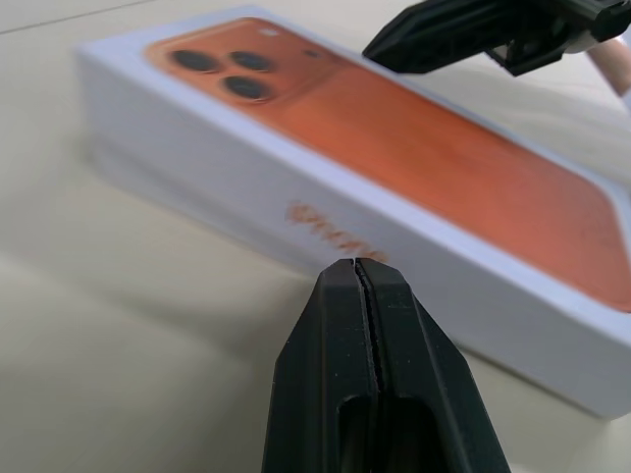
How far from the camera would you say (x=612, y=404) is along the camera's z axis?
0.341 ft

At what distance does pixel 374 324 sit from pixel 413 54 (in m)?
0.161

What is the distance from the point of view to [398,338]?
0.063m

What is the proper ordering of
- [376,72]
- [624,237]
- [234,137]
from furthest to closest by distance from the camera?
1. [376,72]
2. [624,237]
3. [234,137]

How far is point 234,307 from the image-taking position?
107 mm

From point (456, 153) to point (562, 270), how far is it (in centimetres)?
4.9

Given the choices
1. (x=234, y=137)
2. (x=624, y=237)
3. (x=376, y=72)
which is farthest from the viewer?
(x=376, y=72)

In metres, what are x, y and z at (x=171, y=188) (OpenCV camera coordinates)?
(-0.043, -0.015, 0.120)

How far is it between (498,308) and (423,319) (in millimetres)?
36

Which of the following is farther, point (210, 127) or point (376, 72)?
point (376, 72)

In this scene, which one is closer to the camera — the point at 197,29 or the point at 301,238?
the point at 301,238

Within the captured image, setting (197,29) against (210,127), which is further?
(197,29)

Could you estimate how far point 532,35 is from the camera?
184 millimetres

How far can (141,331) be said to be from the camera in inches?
3.93

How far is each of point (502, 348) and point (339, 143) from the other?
68 millimetres

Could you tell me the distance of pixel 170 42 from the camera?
0.396 ft

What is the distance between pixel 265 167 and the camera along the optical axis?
9.7 cm

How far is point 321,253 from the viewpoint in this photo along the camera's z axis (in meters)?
0.106

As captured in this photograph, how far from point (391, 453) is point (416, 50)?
17.8 centimetres

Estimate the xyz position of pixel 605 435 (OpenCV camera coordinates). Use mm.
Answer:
(77, 53, 105)

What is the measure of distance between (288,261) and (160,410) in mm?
50

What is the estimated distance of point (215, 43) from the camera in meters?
0.129

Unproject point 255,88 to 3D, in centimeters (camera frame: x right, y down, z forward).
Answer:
(-1.7, -4.2, 11.3)
